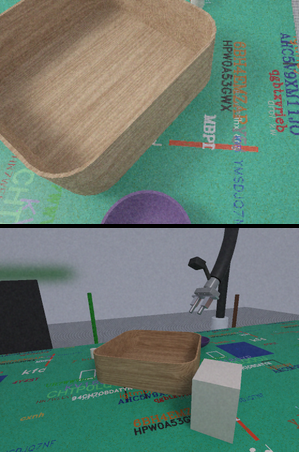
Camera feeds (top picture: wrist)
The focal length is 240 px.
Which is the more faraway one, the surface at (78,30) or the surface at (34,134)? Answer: The surface at (78,30).
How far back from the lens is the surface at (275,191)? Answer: 9.4 inches.
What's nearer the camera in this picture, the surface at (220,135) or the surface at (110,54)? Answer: The surface at (220,135).
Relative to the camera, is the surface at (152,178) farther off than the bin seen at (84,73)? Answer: No.
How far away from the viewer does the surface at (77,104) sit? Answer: 13.1 inches.
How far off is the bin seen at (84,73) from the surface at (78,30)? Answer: 3.5 inches.
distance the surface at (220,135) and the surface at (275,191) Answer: 3.4 inches.
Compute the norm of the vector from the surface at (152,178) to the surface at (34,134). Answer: 6.3 inches.
